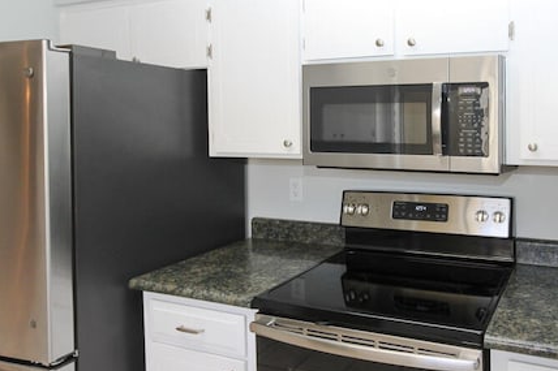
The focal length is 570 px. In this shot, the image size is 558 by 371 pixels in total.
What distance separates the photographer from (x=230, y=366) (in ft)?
6.13

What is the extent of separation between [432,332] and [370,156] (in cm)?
69

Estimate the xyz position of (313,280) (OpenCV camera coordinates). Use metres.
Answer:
(0.12, 0.33, 1.97)

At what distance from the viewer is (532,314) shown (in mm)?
1563

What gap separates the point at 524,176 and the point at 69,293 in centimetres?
162

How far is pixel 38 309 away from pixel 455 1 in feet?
5.37

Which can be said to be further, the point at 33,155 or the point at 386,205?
the point at 386,205

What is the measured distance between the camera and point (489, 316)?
157 cm

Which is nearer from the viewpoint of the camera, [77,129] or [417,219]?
[77,129]

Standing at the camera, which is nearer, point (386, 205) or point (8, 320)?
point (8, 320)

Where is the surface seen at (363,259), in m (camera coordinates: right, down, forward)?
(0.33, 0.30, 2.25)

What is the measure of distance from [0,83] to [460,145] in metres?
1.45

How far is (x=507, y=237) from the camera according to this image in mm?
2012

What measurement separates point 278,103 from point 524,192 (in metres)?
0.98

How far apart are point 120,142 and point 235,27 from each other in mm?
659

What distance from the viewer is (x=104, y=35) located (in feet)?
8.50

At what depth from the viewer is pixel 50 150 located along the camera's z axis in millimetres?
1744

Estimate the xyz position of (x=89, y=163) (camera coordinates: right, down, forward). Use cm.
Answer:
(-60, -7, 186)

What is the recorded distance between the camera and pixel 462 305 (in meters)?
1.70

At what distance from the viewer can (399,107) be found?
192 cm

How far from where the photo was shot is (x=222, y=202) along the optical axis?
98.5 inches
